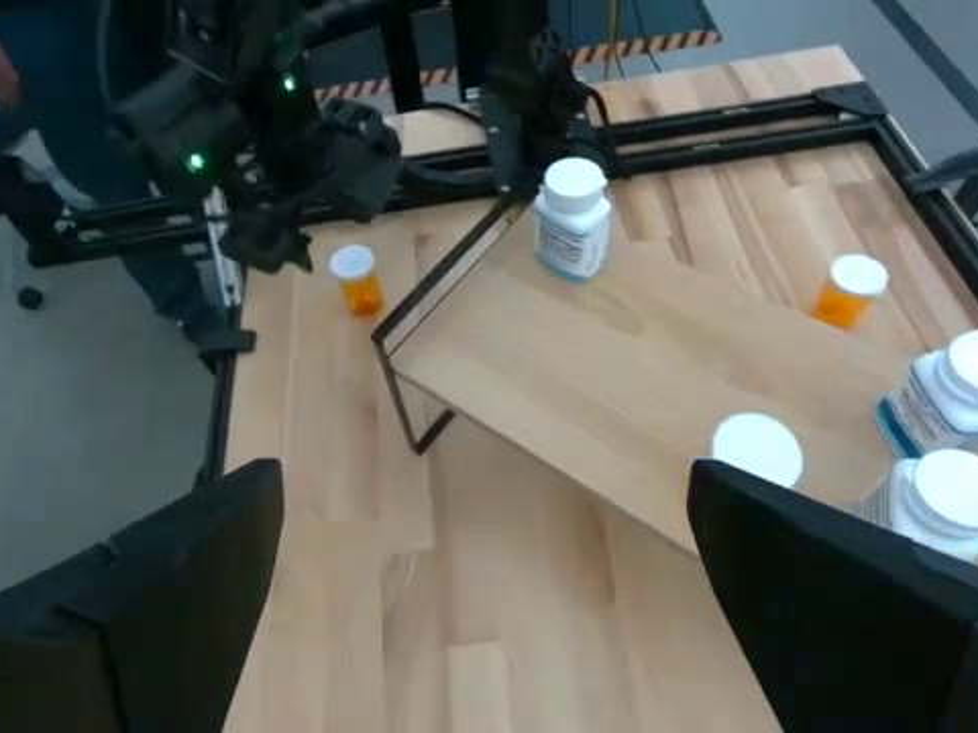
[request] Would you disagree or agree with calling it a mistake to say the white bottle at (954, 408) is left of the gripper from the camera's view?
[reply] agree
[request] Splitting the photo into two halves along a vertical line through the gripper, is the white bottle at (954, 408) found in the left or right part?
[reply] right
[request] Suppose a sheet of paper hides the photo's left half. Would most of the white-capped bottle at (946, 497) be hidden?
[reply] no
